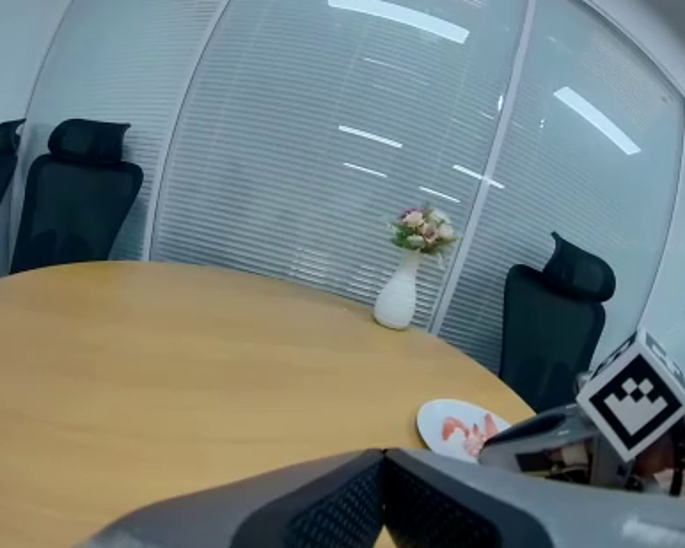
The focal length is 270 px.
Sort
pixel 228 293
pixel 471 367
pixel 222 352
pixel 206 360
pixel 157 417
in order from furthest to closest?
pixel 228 293, pixel 471 367, pixel 222 352, pixel 206 360, pixel 157 417

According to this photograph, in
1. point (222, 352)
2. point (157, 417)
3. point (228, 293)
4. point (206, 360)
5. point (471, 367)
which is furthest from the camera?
point (228, 293)

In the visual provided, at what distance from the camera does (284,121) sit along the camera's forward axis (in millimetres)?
829

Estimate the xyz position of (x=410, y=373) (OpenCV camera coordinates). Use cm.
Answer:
(11.2, 16.4, 41.3)

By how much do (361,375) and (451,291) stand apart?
0.620 metres

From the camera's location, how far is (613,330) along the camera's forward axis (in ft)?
2.841

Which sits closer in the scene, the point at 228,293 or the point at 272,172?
the point at 228,293

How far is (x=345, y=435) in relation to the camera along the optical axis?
0.236m

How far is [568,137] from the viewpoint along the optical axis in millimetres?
769

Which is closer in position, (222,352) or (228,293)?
(222,352)

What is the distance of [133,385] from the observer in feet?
0.730

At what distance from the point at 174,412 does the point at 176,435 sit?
0.030 meters

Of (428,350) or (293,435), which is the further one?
(428,350)

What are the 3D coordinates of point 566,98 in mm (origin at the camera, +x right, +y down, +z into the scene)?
(828, -714, 745)

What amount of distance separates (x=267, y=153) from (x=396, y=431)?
2.869 ft

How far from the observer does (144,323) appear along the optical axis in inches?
13.78

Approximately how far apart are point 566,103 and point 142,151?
1.573m

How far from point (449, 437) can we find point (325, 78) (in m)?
1.010

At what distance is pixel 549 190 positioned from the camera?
0.805 metres

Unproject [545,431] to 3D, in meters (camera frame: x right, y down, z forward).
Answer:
(0.186, 0.142, 0.178)

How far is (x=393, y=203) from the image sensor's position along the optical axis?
0.852 m

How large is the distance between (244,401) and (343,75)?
0.960 m

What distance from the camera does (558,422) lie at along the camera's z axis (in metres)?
0.181
